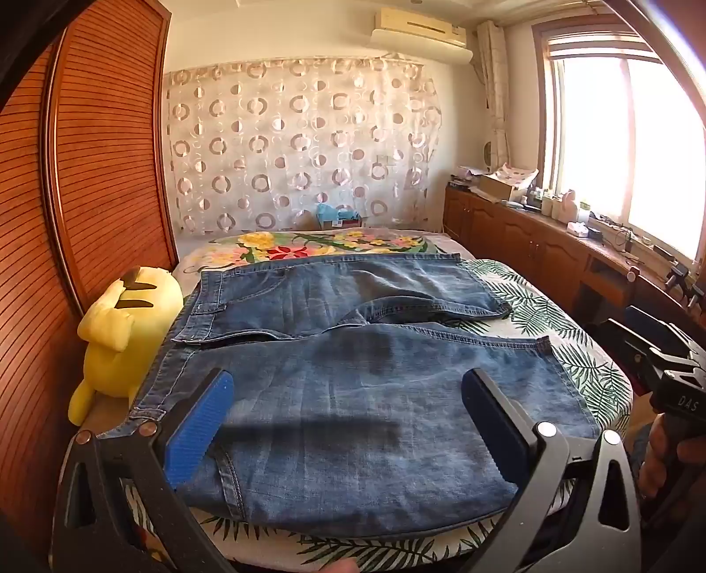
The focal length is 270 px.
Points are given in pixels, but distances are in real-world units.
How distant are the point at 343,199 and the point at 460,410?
6.510ft

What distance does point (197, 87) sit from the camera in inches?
51.78

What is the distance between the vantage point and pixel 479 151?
6.466ft

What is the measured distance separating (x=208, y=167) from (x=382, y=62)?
5.055ft

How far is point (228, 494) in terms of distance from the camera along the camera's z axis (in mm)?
143

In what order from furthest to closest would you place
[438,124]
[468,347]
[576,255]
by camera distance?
1. [438,124]
2. [576,255]
3. [468,347]

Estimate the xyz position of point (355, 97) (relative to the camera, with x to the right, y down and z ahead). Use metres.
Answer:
(0.060, -1.468, 1.626)

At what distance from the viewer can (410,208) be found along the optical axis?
2.118m

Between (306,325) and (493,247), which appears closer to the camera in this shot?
(306,325)

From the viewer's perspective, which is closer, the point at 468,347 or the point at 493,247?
the point at 468,347

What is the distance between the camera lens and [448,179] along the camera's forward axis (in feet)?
6.759

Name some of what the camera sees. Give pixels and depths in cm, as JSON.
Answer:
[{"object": "bed", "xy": [574, 353], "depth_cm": 30.1}, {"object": "yellow plush toy", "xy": [128, 335], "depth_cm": 38.9}, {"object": "jeans", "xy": [353, 375], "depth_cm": 25.3}]

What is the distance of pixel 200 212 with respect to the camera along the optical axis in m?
1.794

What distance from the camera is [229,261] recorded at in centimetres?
103.7

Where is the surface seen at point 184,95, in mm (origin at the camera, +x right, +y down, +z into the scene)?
(-1188, -1463, 1316)

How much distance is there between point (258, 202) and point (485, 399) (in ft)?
6.779

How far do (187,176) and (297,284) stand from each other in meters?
1.841

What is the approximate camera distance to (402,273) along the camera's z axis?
491mm
